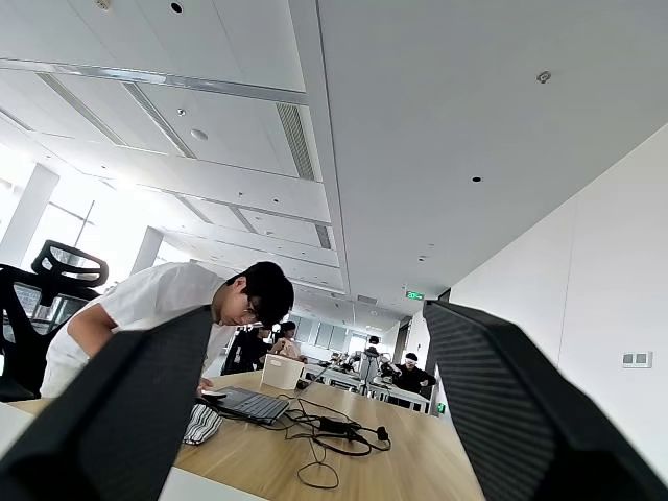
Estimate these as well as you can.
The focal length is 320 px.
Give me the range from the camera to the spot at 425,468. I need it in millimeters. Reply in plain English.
Measured from the camera, the spot at 425,468 is 758 millimeters away.
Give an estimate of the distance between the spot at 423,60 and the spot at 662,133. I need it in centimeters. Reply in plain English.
As the crow flies, the spot at 423,60 to the spot at 662,133 is 110.1 centimeters.
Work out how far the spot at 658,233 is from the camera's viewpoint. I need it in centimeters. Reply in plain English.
In this image, the depth of the spot at 658,233 is roughly 126.2 centimeters.
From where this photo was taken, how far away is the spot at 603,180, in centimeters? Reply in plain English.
The camera sees the spot at 603,180 at a depth of 166.5 centimeters.
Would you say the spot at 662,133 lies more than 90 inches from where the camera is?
no
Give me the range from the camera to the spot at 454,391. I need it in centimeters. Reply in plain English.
The spot at 454,391 has a depth from the camera of 8.3 centimeters.
